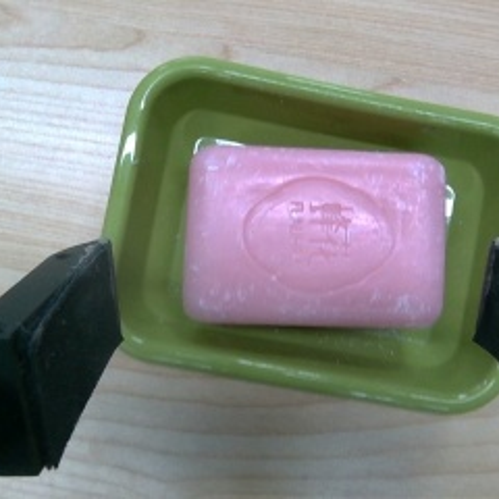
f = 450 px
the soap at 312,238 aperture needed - 4.9 cm
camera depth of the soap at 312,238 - 12.3 cm
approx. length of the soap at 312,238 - 7.3 cm
